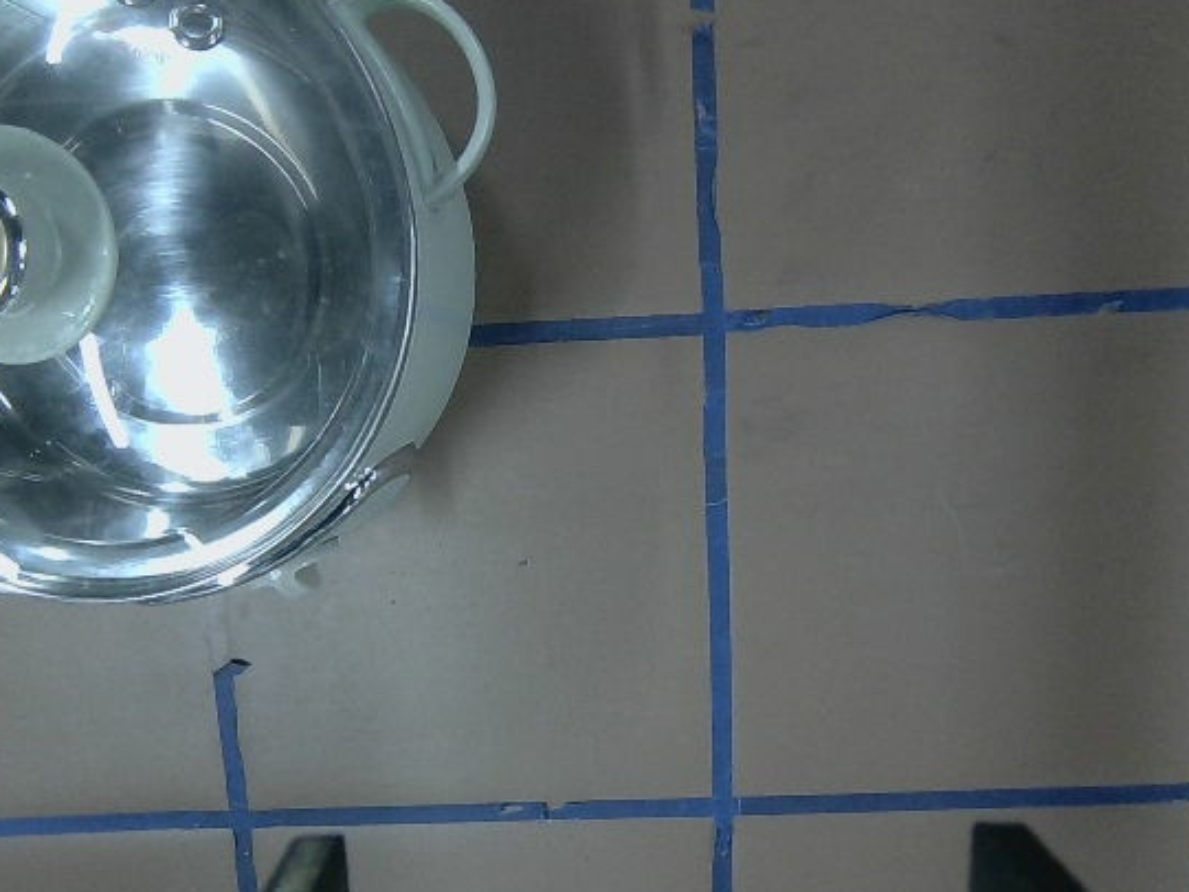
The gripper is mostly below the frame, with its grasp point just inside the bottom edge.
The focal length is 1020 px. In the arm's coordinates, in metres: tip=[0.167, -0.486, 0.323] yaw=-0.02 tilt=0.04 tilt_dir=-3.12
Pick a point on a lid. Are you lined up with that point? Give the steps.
Lid: at (99, 53)
Spot straight below the gripper: (632, 527)
Offset right in the picture ≈ -0.188 m
Offset up in the picture ≈ 0.190 m
Picture right, in the arm's axes = (cos(yaw), sin(yaw)) = (cos(-0.02), sin(-0.02)) = (1.000, -0.020)
Picture up, in the arm's axes = (-sin(yaw), cos(yaw)) = (0.020, 1.000)
Move = offset right × picture right + offset up × picture up = -0.188 × (1.000, -0.020) + 0.190 × (0.020, 1.000) = (-0.184, 0.194) m
New position = tip + move = (0.167, -0.486) + (-0.184, 0.194) = (-0.017, -0.292) m
Length of the move = √((-0.184)² + 0.194²) = 0.267 m
Lined up (within 0.02 m)? 0.267 ≥ 0.02, so no
